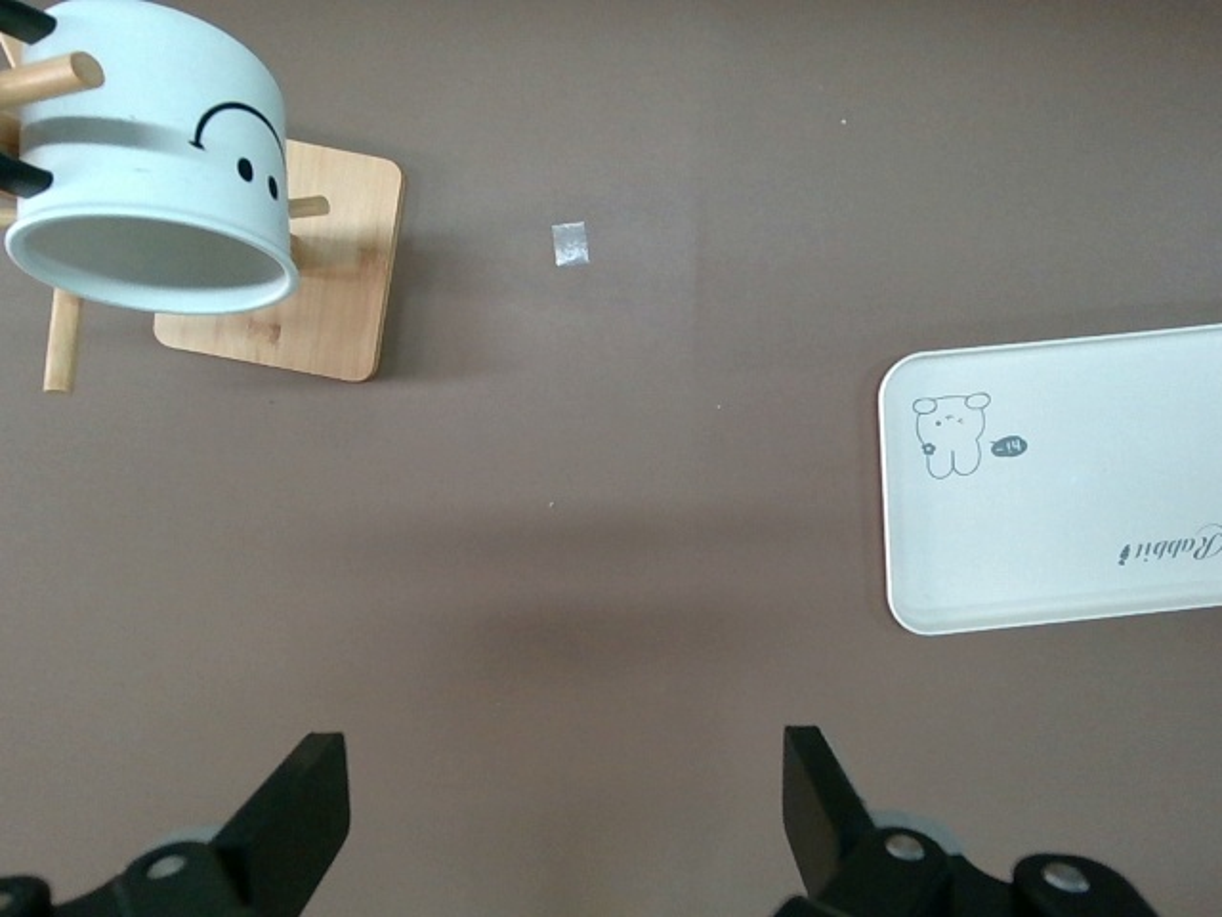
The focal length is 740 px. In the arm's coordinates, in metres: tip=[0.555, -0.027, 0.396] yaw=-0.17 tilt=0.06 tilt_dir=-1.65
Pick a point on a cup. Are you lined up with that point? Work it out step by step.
Cup: pixel (155, 182)
Where the gripper would land: (600, 472)
Offset right in the picture ≈ -0.138 m
Offset up in the picture ≈ 0.146 m
Picture right, in the arm's axes = (cos(yaw), sin(yaw)) = (cos(-0.17), sin(-0.17)) = (0.986, -0.169)
Picture up, in the arm's axes = (-sin(yaw), cos(yaw)) = (0.169, 0.986)
Move = offset right × picture right + offset up × picture up = -0.138 × (0.986, -0.169) + 0.146 × (0.169, 0.986) = (-0.111, 0.167) m
Target = tip + move = (0.555, -0.027) + (-0.111, 0.167) = (0.444, 0.140) m
Distance to move = √((-0.111)² + 0.167²) = 0.201 m
Lined up (within 0.02 m)? 0.201 ≥ 0.02, so no
